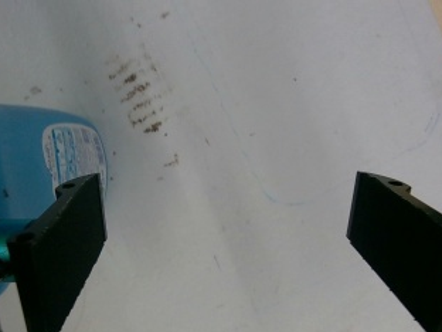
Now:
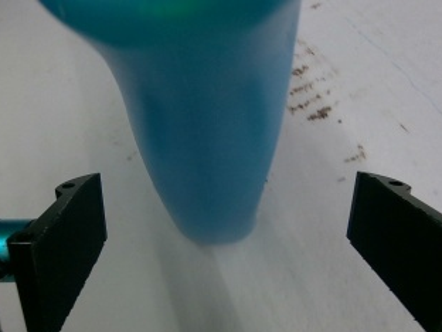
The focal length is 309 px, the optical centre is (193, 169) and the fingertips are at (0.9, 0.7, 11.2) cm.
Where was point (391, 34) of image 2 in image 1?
[219, 55]
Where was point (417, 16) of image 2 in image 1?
[242, 37]
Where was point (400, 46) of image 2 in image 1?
[222, 68]
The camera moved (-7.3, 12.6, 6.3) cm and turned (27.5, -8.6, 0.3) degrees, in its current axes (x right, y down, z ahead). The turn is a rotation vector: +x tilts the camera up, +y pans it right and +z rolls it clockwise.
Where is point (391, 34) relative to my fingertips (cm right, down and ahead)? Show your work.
Match in image 1: (219, 55)
Lens distortion: small
With the camera's turn undone = (219, 55) rotated by (-27.5, 8.6, -0.3) degrees = (265, 208)
Disparity in y = 208 - 34 = 174 px
Pixels from centre = 208 - 169 = 39 px
Depth = (focal length * move down - pixels from centre * move ahead) / disparity = (309 * 12.6 - 39 * 6.3) / 174 = (3893.4 - 245.7) / 174 = 3647.7 / 174 = 21.0 cm
Right of the camera ~ 13.7 cm
Down from the camera ~ -9.2 cm
Offset = (right, down, depth) - fingertips = (13.7, -9.2, 21.0) - (0.9, 0.7, 11.2) = (12.8, -9.9, 9.8) cm
Between the fingers? no
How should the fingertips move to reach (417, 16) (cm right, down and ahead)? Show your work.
Match in image 1: (242, 37)
Lens distortion: small
With the camera's turn undone = (242, 37) rotated by (-27.5, 8.6, -0.3) degrees = (286, 191)
Disparity in y = 191 - 16 = 175 px
Pixels from centre = 191 - 169 = 22 px
Depth = (focal length * move down - pixels from centre * move ahead) / disparity = (309 * 12.6 - 22 * 6.3) / 175 = (3893.4 - 138.6) / 175 = 3754.8 / 175 = 21.5 cm
Right of the camera ~ 15.8 cm
Down from the camera ~ -10.8 cm
Offset = (right, down, depth) - fingertips = (15.8, -10.8, 21.5) - (0.9, 0.7, 11.2) = (14.9, -11.5, 10.3) cm
Between the fingers? no
